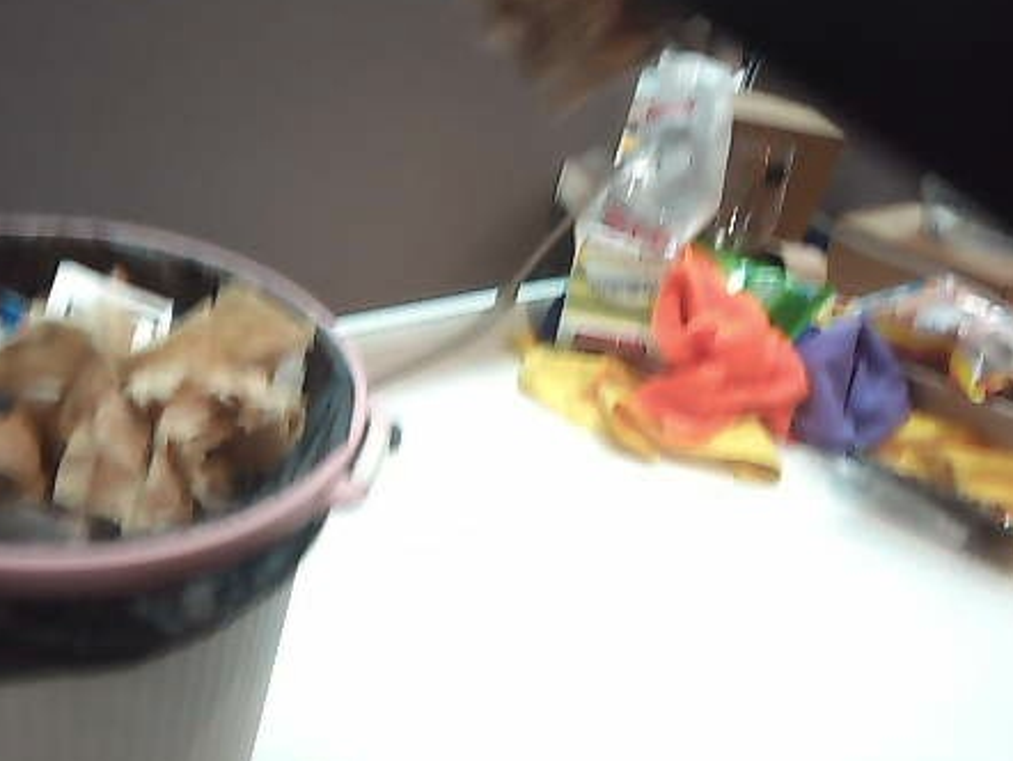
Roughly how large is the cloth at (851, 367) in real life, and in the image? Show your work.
Real span ≈ 13.2 cm
Endpoints: (851, 317), (851, 450)
Span in pixels = 450 − 317 = 133 px
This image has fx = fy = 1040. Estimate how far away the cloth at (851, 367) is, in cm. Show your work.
Depth = focal length × real span / span in pixels = 1040 × 13.2 / 133 = 103.2 cm
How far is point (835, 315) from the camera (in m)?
1.044
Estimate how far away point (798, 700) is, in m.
0.715
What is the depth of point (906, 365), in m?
0.998
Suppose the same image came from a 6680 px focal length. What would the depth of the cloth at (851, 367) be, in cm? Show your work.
Depth = focal length × real span / span in pixels = 6680 × 13.2 / 133 = 663.0 cm
